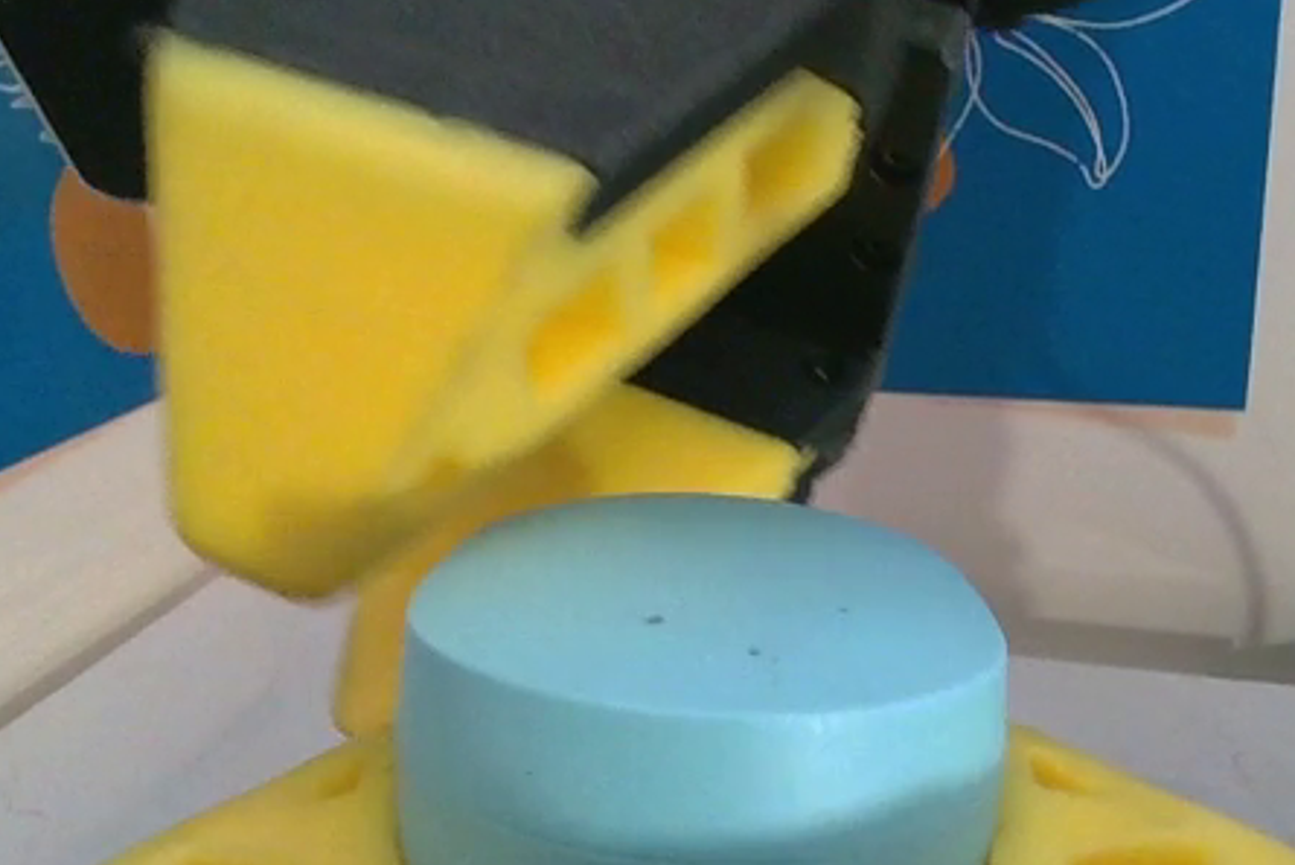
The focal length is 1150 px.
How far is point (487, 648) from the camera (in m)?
0.07
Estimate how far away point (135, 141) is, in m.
0.17
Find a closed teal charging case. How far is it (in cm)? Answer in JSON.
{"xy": [699, 755], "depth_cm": 5.8}
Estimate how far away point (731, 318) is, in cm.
15.7
